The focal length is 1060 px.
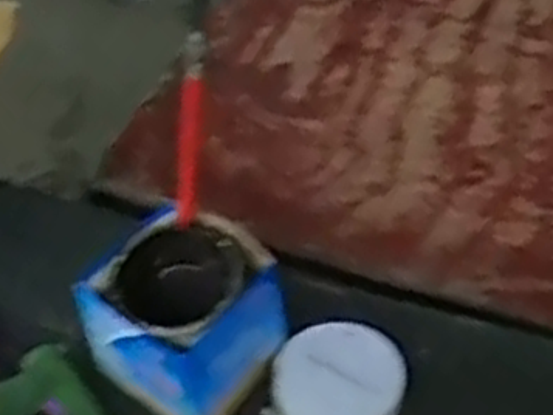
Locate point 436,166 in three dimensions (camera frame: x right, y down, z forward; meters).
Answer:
(0.136, -0.035, 0.899)

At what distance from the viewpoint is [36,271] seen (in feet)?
2.66

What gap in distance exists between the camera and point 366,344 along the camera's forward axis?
72.8 cm

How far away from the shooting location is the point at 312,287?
0.77 m

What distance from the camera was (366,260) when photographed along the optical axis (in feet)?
2.71

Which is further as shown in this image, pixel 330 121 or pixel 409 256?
pixel 330 121

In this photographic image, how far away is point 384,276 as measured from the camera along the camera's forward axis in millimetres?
819

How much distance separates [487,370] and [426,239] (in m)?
0.14

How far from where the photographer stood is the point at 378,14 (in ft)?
3.31

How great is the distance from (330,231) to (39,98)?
1.28 meters

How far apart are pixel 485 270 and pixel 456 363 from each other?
98 millimetres

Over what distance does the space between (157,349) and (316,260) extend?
0.719 feet

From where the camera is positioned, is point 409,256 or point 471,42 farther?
point 471,42

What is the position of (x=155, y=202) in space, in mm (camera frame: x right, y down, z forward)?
(-97, -4, 851)

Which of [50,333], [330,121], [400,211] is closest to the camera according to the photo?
[50,333]

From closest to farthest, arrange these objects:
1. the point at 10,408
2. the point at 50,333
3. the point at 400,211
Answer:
the point at 10,408 < the point at 50,333 < the point at 400,211

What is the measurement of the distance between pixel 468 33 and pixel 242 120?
0.24m

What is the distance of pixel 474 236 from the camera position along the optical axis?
0.84 m

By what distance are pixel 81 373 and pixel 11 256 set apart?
147mm

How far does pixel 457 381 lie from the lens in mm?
736

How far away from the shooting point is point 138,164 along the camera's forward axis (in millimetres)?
907

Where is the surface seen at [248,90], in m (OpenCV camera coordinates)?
(-0.025, -0.106, 0.959)

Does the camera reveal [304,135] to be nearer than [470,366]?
No
